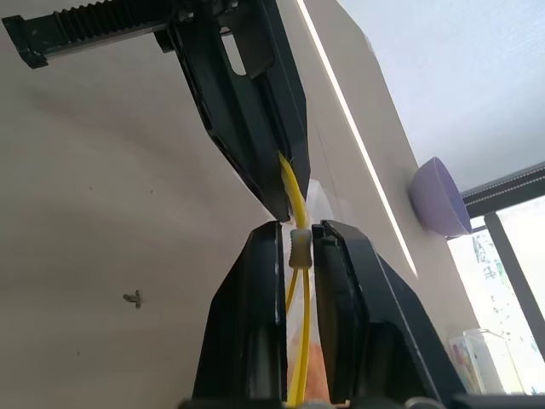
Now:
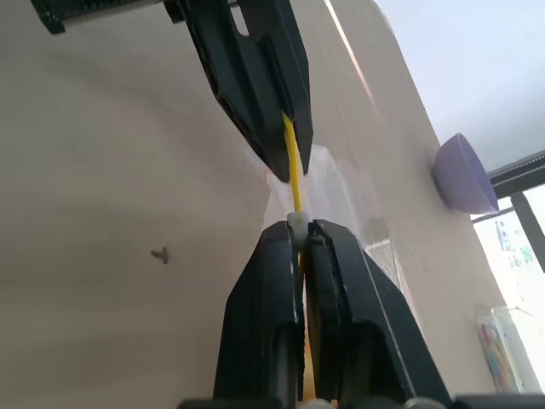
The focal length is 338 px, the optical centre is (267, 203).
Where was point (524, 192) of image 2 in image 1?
[497, 213]
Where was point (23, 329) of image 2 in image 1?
out of view
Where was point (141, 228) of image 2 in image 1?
[114, 269]
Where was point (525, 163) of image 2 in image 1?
[498, 184]
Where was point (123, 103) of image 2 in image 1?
[100, 140]
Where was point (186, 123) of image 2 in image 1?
[163, 157]
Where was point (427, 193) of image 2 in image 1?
[404, 215]
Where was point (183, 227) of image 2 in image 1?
[157, 265]
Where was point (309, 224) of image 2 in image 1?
on the gripper
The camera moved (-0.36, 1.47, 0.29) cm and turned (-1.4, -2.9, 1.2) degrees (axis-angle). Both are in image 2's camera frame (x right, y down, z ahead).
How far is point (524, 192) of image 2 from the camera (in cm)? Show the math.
Same point in image 1: (497, 213)
Lens distortion: small
With the camera's turn undone = (497, 213) rotated by (1.4, 2.9, -1.2) degrees = (523, 200)
Parallax in y = 200 - 192 = 8 px, too small to triangulate
Depth: about 73.4 cm
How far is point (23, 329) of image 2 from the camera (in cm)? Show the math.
Same point in image 1: out of view, so can't triangulate
Depth: about 10.1 cm
